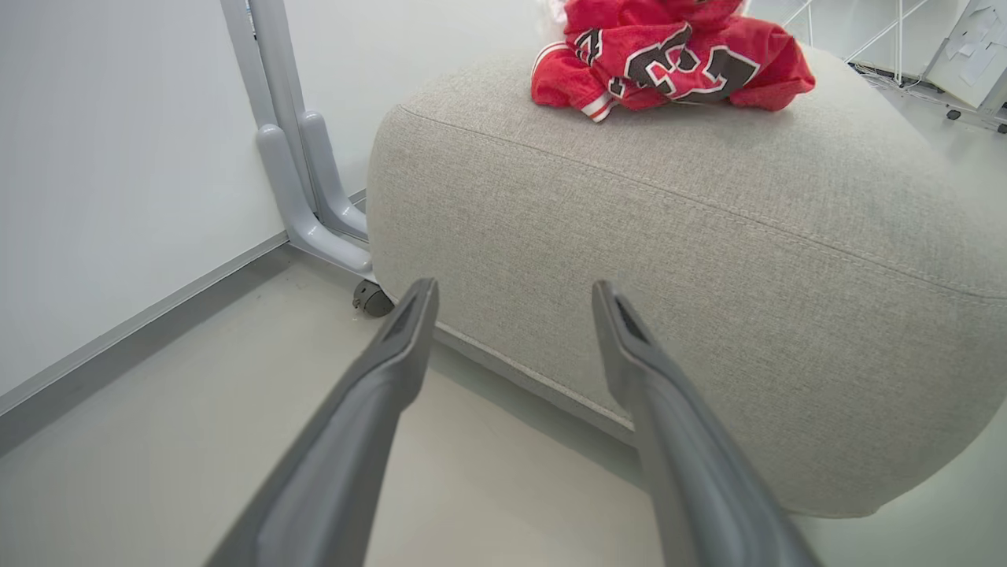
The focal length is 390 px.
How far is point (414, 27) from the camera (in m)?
0.641
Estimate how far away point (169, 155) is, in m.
0.402
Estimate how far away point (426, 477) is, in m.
0.397
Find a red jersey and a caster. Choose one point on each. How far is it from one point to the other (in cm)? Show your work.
Red jersey: at (669, 66), depth ≈ 25.8 cm
Caster: at (371, 299), depth ≈ 53.0 cm
Offset in the image plane ≈ 34.3 cm
Depth offset = 53.0 - 25.8 = 27.2 cm
Total distance = sqrt(offset in the image plane^2 + depth offset^2) = sqrt(34.3^2 + 27.2^2) = 43.8 cm
